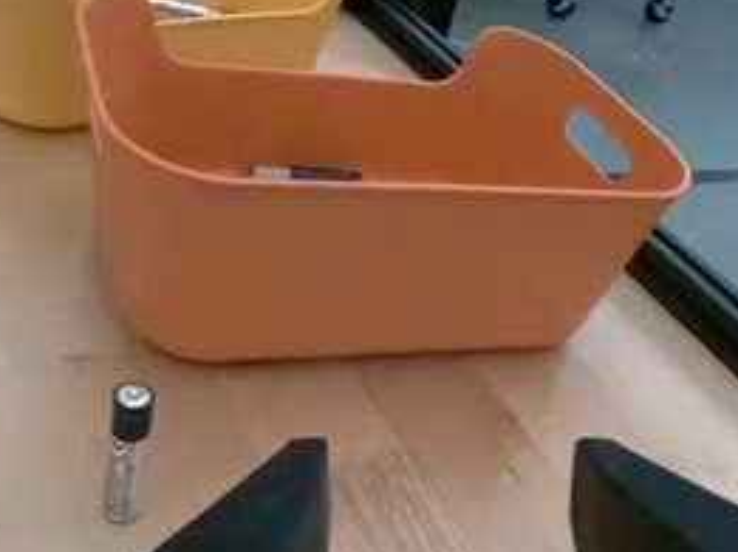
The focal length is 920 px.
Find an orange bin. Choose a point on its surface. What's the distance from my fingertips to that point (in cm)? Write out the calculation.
Where the fingertips would meet: at (458, 471), depth ≈ 10.9 cm
Orange bin: at (453, 253), depth ≈ 28.9 cm
Forward = object depth - fingertip depth = 28.9 - 10.9 = 18.0 cm
Right of the fingertips ≈ 1.6 cm
Down from the fingertips ≈ -3.8 cm
Straight-line distance = sqrt(forward^2 + right^2 + down^2) = sqrt(18.0^2 + 1.6^2 + (-3.8)^2) = 18.5 cm
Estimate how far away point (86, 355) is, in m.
0.295
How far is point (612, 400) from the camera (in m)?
0.341
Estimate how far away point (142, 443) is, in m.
0.233
